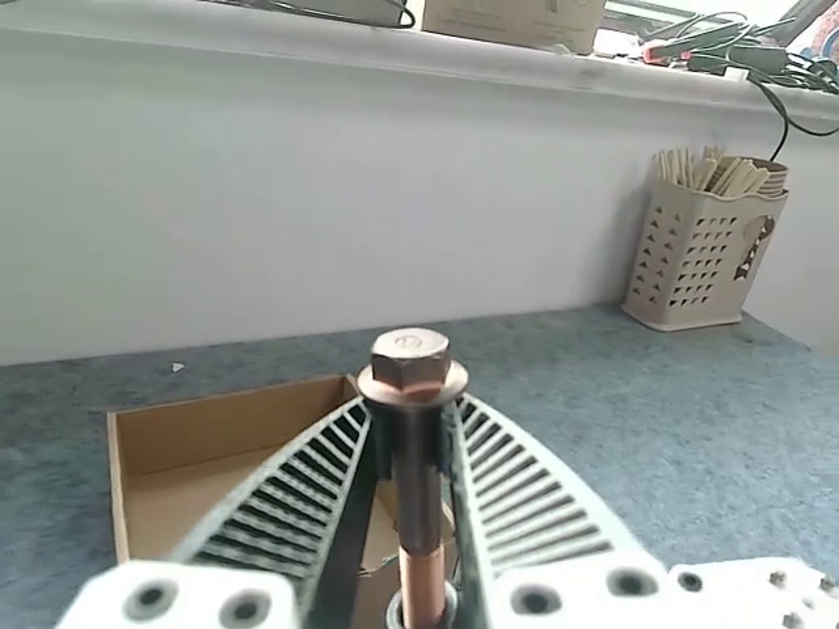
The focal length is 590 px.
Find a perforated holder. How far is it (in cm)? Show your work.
Position in the image: (703, 243)
Edges: (685, 328), (718, 196)
Size in pixels = √((718 - 685)² + (328 - 196)²) = 136 px
Physical size ≈ 15.9 cm
Distance from the camera = focal length × physical size / size in pixels = 590 × 15.9 / 136 = 69.0 cm
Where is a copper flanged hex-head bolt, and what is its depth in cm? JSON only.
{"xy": [412, 379], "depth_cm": 12.3}
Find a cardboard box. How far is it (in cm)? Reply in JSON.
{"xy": [181, 452], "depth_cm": 37.5}
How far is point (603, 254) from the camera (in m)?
0.687
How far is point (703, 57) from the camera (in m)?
0.658
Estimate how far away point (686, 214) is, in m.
0.635
